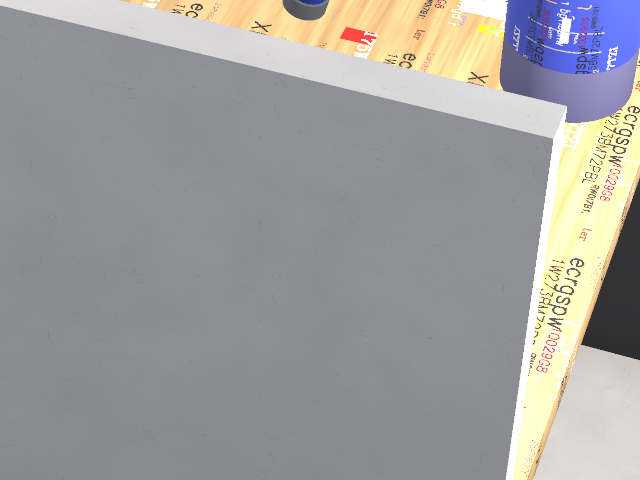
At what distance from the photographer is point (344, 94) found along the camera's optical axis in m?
0.721

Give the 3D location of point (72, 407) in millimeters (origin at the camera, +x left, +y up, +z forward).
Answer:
(116, -78, 904)

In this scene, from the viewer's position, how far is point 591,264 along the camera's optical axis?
3.762ft

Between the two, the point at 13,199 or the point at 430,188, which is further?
the point at 13,199

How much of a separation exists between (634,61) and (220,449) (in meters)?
0.477

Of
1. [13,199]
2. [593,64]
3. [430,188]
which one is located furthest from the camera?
[593,64]

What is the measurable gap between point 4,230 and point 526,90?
492 mm

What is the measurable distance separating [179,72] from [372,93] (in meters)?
0.078

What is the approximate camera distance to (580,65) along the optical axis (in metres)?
1.210

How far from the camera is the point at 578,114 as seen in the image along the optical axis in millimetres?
1237

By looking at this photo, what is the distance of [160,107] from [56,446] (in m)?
0.238

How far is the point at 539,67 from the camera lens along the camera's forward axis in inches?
48.05

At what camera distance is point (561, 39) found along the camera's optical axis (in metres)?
1.199

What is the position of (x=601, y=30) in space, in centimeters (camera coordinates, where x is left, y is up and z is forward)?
(-17.4, 13.0, 119.2)

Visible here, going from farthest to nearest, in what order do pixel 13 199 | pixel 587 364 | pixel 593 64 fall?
pixel 587 364
pixel 593 64
pixel 13 199

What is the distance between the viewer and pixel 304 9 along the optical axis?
127.3 centimetres

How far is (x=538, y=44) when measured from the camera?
1.210 metres

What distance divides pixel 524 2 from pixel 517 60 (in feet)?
0.150

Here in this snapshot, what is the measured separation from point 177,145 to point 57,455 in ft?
0.751

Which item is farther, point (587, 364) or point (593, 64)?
point (587, 364)

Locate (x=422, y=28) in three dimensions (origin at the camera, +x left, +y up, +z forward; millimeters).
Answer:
(-70, 144, 1311)

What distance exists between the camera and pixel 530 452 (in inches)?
40.91

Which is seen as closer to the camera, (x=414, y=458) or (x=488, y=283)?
(x=488, y=283)
